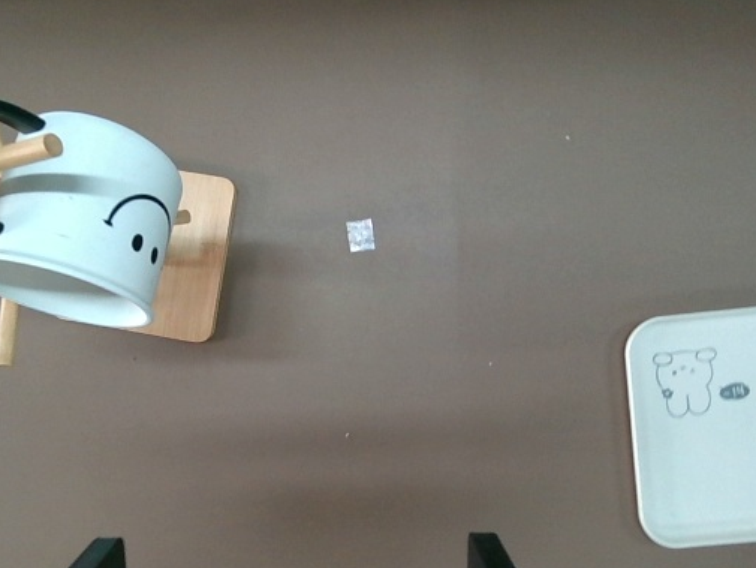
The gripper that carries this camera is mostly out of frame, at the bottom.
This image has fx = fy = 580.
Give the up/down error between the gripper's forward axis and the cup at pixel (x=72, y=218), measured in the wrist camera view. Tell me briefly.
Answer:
About 103 millimeters up.
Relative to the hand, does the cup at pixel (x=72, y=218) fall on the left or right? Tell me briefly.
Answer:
Left, as far as I can tell.
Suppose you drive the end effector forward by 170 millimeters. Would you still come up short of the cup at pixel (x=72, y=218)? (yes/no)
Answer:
No.
